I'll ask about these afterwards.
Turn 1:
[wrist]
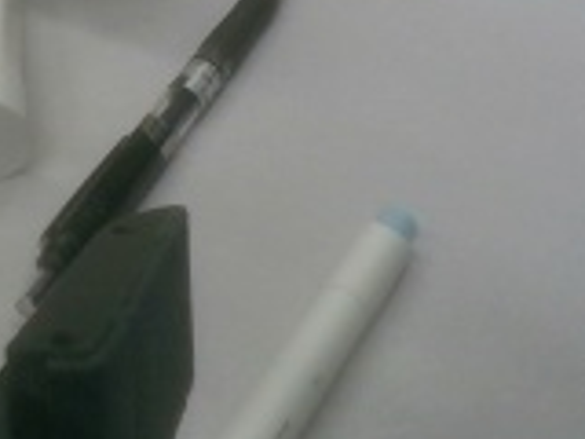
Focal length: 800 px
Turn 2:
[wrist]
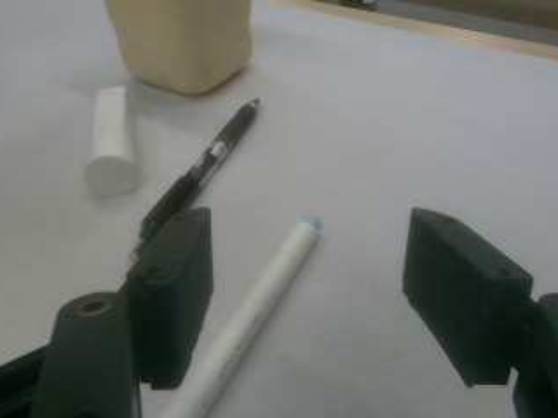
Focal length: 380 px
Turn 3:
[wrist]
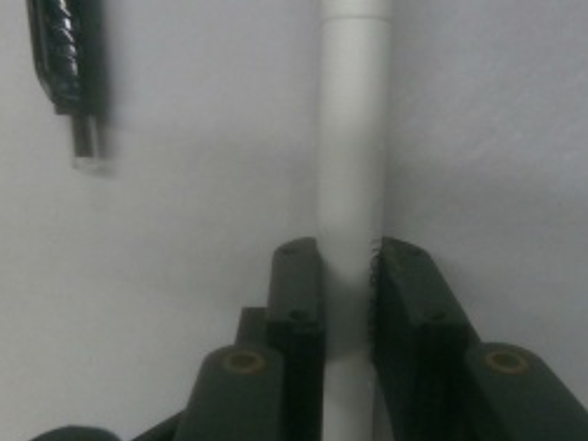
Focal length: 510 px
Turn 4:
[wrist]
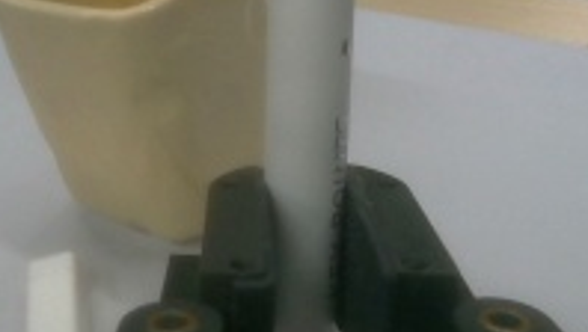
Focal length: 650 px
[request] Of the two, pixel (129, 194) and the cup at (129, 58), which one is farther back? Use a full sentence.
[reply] Of pixel (129, 194) and the cup at (129, 58), the more distant from the viewpoint is pixel (129, 194).
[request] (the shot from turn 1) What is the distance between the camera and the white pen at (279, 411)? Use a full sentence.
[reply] The white pen at (279, 411) lies at roughly 153 mm from the camera.
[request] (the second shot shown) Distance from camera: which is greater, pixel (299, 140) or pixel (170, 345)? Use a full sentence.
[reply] Checking pixel (299, 140) against pixel (170, 345), the farther from the camera turns out to be pixel (299, 140).
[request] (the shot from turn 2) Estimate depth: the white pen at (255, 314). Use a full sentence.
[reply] Measured from the camera, the white pen at (255, 314) is 151 mm away.
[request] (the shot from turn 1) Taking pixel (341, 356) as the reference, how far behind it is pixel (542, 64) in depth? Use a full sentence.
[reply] The depth gap between pixel (341, 356) and the farther pixel (542, 64) is 71 mm.
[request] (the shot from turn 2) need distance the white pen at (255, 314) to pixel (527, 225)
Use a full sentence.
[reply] The white pen at (255, 314) and pixel (527, 225) are 148 mm apart.
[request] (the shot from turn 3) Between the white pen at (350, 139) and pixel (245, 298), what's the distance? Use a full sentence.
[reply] The direct distance between the white pen at (350, 139) and pixel (245, 298) works out to 51 mm.
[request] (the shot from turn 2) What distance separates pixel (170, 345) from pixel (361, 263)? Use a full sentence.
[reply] As the crow flies, pixel (170, 345) to pixel (361, 263) is 122 mm.
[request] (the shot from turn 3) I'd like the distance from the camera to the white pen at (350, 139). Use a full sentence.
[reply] As far as I can tell, the white pen at (350, 139) is 85 mm from the camera.
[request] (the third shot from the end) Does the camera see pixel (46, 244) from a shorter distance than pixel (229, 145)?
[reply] yes
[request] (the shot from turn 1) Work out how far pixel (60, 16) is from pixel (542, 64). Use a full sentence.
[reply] Taking depth into account, pixel (60, 16) and pixel (542, 64) are 158 mm apart.
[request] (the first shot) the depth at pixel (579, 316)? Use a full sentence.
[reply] The camera's distance to pixel (579, 316) comes out to 173 mm.
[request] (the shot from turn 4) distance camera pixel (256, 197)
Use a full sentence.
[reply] As far as I can tell, pixel (256, 197) is 92 mm from the camera.
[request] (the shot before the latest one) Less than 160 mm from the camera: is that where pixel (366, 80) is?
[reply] yes
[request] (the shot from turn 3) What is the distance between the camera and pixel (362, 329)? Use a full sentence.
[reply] In camera coordinates, pixel (362, 329) has a depth of 90 mm.
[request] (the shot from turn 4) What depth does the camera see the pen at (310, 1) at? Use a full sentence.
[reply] In camera coordinates, the pen at (310, 1) has a depth of 87 mm.
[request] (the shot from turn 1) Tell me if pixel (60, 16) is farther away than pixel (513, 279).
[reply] yes
